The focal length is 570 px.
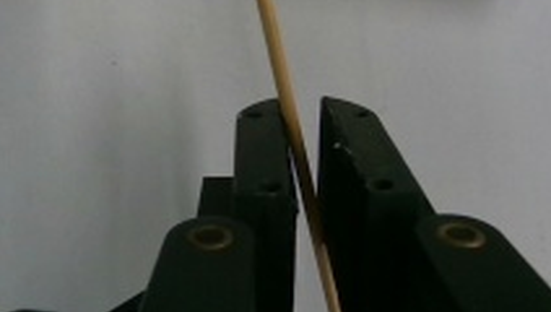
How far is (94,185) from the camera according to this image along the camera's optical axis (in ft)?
0.383

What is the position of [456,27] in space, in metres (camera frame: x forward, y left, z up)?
(0.202, -0.065, 0.046)

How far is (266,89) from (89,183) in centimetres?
5.3

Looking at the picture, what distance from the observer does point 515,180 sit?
21.1cm

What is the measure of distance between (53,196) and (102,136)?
16mm

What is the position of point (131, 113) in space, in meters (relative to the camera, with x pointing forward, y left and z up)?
(0.124, 0.032, 0.010)

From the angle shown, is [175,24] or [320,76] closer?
[175,24]

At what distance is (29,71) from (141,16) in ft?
0.096

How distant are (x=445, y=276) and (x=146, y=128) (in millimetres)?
81

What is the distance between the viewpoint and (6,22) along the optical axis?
11.0 centimetres

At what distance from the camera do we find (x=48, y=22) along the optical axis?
4.51 inches

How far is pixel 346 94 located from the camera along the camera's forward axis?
16.5cm

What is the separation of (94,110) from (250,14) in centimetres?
5.1

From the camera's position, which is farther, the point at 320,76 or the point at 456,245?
the point at 320,76

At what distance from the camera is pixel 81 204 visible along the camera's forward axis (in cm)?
11.5

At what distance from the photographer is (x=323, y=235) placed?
94 mm

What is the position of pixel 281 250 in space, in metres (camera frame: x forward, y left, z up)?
(0.076, -0.001, -0.012)

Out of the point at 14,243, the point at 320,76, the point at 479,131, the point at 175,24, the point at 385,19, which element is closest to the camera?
the point at 14,243

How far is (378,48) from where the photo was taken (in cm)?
17.5

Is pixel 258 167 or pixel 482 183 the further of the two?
pixel 482 183

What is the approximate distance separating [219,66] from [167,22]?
0.017 metres

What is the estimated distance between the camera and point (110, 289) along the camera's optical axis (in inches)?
4.58

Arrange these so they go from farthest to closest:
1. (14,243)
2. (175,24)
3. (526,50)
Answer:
(526,50) → (175,24) → (14,243)
